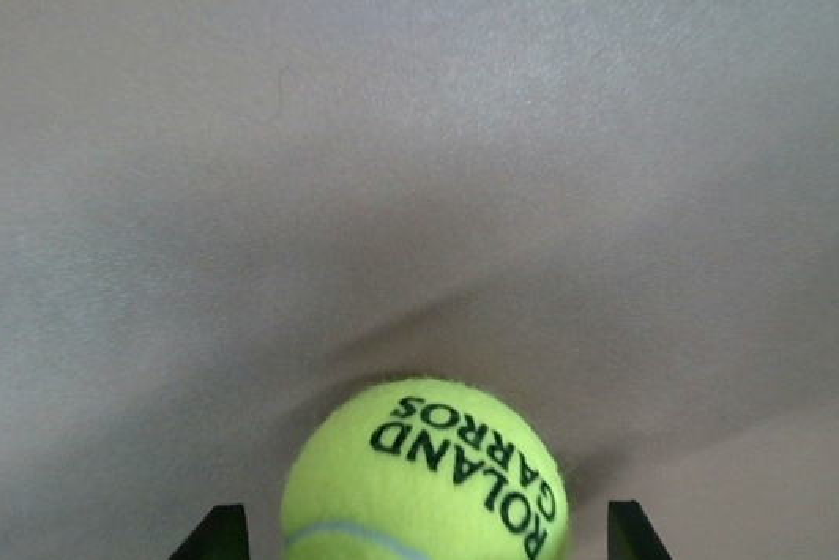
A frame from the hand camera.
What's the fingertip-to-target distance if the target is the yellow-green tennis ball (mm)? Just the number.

45

